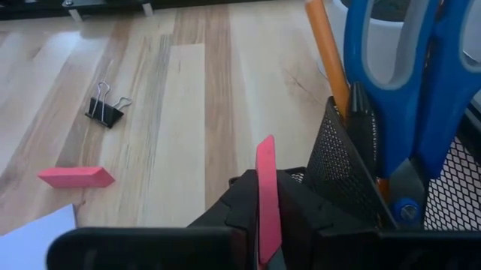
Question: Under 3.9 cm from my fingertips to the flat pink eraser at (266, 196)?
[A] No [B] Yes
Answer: [B] Yes

